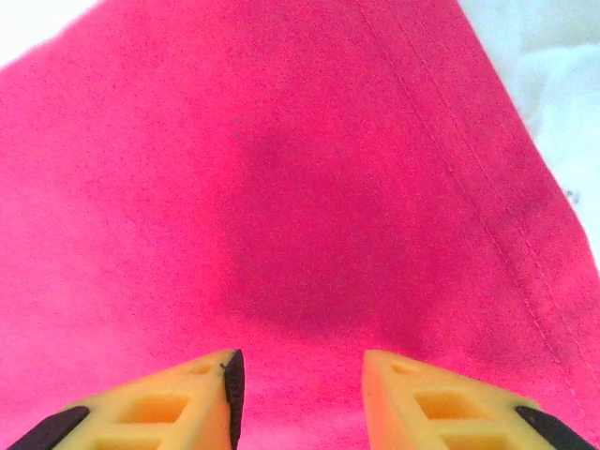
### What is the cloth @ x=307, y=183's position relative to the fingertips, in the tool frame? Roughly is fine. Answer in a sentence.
Seen from the gripper's frame, the fingertips reach the cloth @ x=307, y=183 by moving 1 mm right, 39 mm up and 31 mm forward.

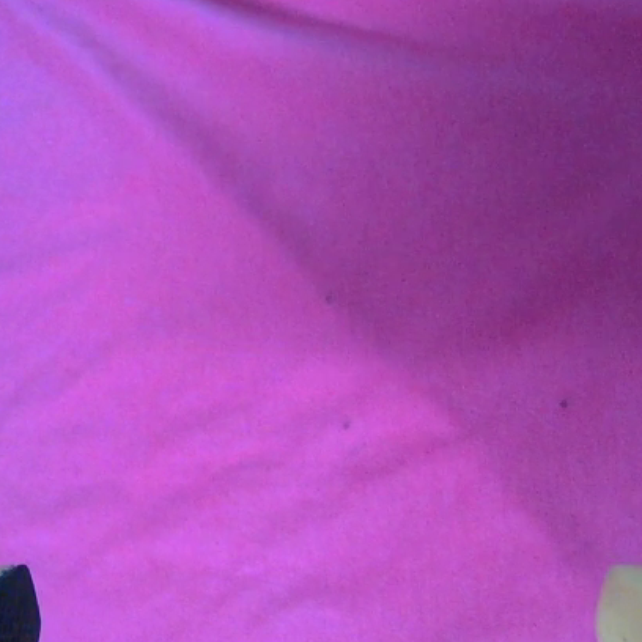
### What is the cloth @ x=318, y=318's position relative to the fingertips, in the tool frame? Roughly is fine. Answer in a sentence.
Seen from the gripper's frame, the fingertips reach the cloth @ x=318, y=318 by moving 1 mm right, 6 mm up and 100 mm forward.

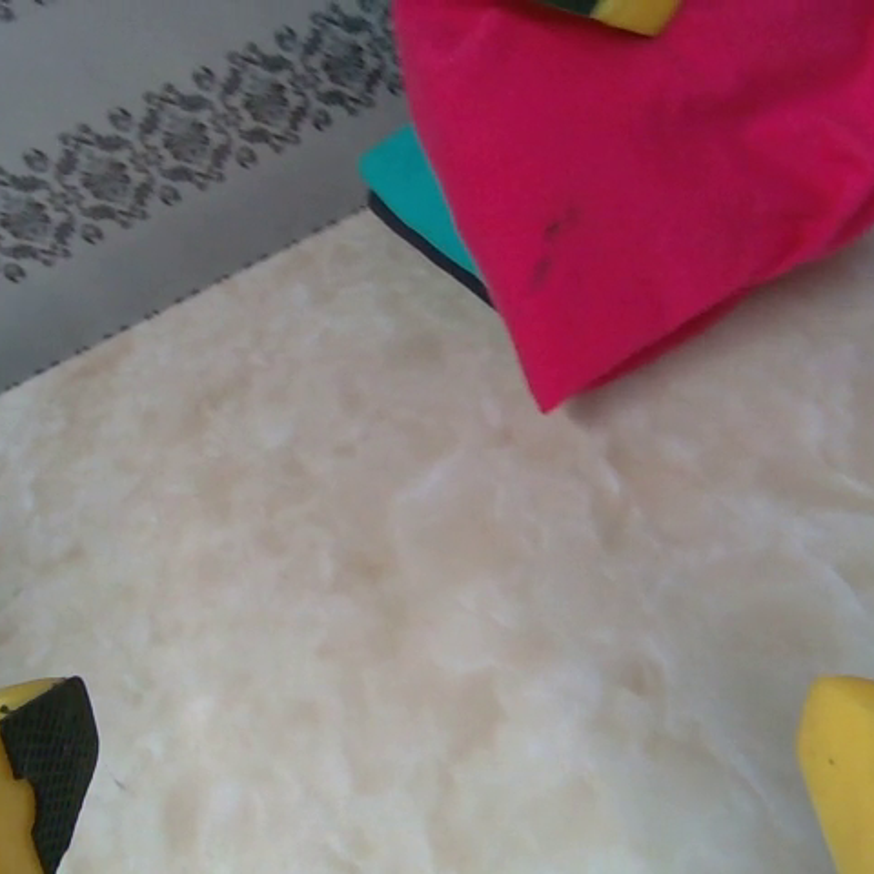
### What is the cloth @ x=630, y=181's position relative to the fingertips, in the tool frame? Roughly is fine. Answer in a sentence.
Seen from the gripper's frame, the fingertips reach the cloth @ x=630, y=181 by moving 68 mm right, 46 mm up and 202 mm forward.

